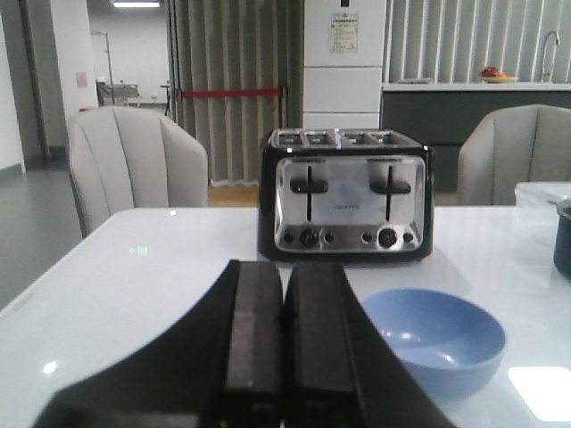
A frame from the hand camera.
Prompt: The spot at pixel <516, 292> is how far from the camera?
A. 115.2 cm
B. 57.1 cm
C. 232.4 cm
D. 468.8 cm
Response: B

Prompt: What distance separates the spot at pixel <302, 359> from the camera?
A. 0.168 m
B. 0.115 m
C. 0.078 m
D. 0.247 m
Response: C

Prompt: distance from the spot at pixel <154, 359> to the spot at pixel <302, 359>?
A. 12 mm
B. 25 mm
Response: B

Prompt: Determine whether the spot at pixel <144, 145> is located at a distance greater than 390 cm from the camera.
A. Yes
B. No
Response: B

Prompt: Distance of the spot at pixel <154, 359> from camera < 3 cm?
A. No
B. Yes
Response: A

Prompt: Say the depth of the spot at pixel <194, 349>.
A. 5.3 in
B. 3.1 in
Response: B

